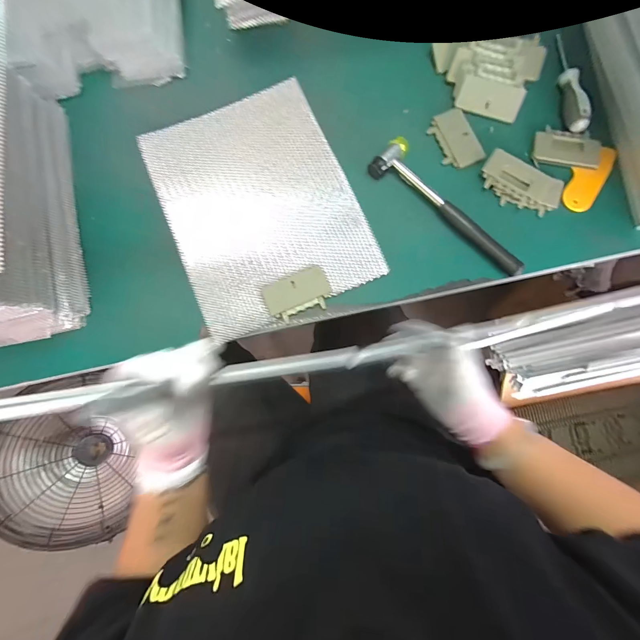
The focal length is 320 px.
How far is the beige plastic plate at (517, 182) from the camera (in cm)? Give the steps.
Edge pixels: (482, 166), (559, 205)
Real size parallel to the image plane ≈ 11.7 cm
Size in the image = √((559 − 482)² + (205 − 166)²) = 86 px
Depth = focal length × real size / size in the image = 320 × 11.7 / 86 = 43.5 cm
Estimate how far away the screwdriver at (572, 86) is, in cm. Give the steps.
Edge pixels: (558, 33), (571, 133)
Real size parallel to the image plane ≈ 14.1 cm
Size in the image = √((571 − 558)² + (133 − 33)²) = 101 px
Depth = focal length × real size / size in the image = 320 × 14.1 / 101 = 44.7 cm
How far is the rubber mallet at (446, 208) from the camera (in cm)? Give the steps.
Edge pixels: (389, 143), (515, 276)
Real size parallel to the image plane ≈ 24.7 cm
Size in the image = √((515 − 389)² + (276 − 143)²) = 183 px
Depth = focal length × real size / size in the image = 320 × 24.7 / 183 = 43.2 cm
